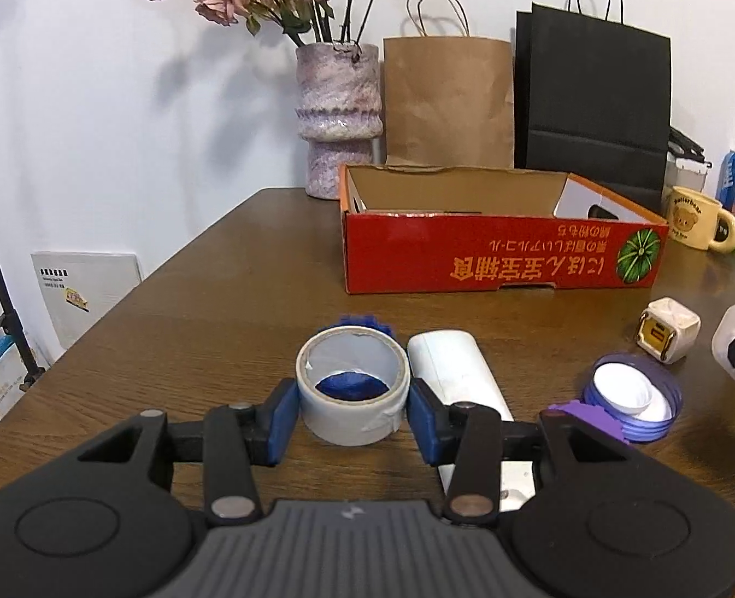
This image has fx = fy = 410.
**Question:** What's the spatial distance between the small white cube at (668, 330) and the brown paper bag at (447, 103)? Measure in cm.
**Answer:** 46.8

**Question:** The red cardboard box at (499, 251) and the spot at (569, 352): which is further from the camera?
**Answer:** red cardboard box at (499, 251)

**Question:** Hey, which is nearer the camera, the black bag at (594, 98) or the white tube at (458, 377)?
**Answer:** white tube

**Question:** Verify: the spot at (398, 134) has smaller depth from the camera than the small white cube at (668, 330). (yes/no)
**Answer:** No.

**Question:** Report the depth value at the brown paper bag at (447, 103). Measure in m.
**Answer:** 0.565

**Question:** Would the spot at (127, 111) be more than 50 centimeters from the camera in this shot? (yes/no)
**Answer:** Yes.

